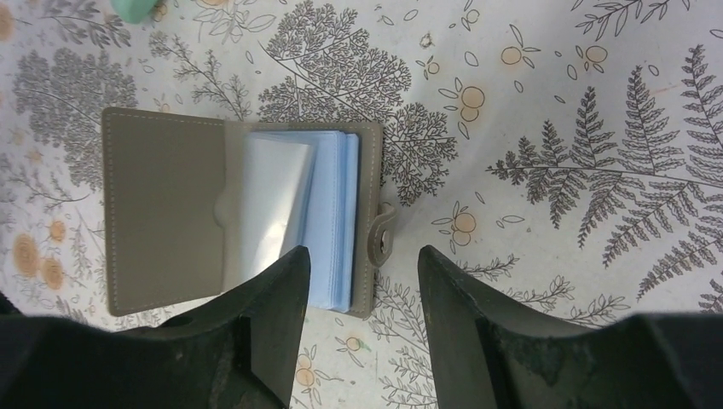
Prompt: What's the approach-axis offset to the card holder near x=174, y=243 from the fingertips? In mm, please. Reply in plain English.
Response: Depth-wise, along the approach, the card holder near x=174, y=243 lies in front of the fingers by 32 millimetres.

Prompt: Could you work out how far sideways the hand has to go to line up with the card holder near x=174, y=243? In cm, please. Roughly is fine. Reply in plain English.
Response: Laterally, the card holder near x=174, y=243 lies away from the gripper tips by 10 centimetres left.

